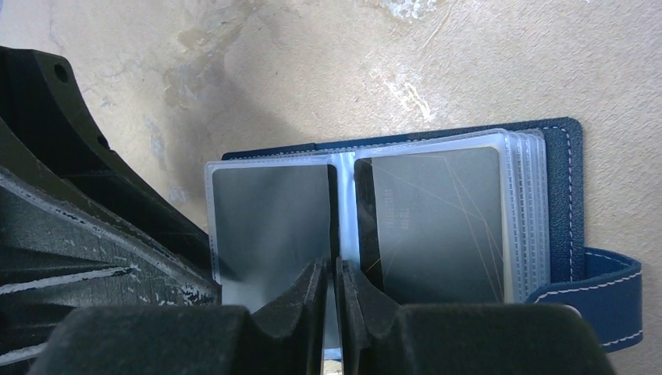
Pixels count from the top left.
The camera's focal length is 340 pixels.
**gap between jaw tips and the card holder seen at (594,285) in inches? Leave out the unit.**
3.6

